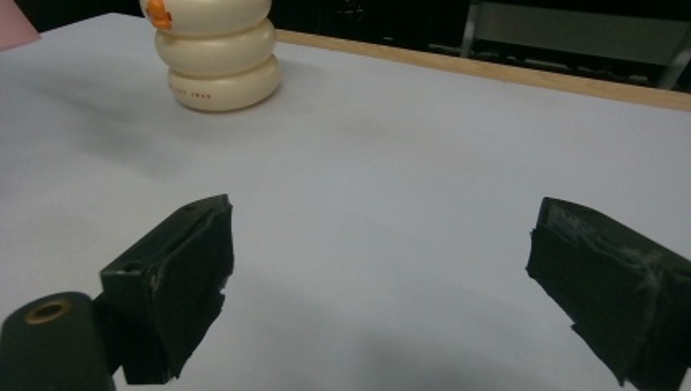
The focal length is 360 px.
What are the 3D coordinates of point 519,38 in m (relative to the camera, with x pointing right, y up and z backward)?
(0.729, 0.657, -1.475)

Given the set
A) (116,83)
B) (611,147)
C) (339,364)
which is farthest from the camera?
(116,83)

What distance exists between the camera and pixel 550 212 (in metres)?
0.085

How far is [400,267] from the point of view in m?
0.190

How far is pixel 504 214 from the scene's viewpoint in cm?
21.8

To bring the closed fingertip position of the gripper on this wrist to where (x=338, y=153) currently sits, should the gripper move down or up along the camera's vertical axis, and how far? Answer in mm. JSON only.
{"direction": "up", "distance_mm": 37}

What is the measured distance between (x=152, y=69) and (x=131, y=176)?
7.95 inches

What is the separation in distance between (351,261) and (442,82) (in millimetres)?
244

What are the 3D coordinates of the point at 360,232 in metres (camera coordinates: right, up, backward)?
(0.009, -0.022, -0.208)

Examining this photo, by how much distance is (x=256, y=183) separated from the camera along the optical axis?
24.3 centimetres

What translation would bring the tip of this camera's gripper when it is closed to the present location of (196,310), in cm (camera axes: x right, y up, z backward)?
(-4.0, -1.8, 3.8)

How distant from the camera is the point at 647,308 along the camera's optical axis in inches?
2.43

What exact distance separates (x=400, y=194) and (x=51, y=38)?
1.762 ft

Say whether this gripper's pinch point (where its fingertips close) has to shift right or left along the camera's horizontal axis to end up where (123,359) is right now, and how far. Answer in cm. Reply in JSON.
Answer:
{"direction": "left", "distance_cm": 4.9}

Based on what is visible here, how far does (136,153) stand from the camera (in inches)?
10.63

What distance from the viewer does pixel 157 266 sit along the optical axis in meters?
0.062

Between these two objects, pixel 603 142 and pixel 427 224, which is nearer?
pixel 427 224

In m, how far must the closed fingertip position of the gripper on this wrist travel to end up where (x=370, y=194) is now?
0.121

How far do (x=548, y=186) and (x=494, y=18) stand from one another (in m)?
1.518

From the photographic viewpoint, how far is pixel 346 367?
0.152m

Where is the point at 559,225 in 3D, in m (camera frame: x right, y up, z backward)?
(0.050, -0.007, -0.082)

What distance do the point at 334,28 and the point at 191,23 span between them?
59.40 inches

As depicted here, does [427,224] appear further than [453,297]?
Yes

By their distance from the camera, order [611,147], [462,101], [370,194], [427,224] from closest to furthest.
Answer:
1. [427,224]
2. [370,194]
3. [611,147]
4. [462,101]

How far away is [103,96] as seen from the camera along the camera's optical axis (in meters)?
0.342

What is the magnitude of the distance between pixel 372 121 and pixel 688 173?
0.745 ft

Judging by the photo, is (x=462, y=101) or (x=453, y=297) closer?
(x=453, y=297)
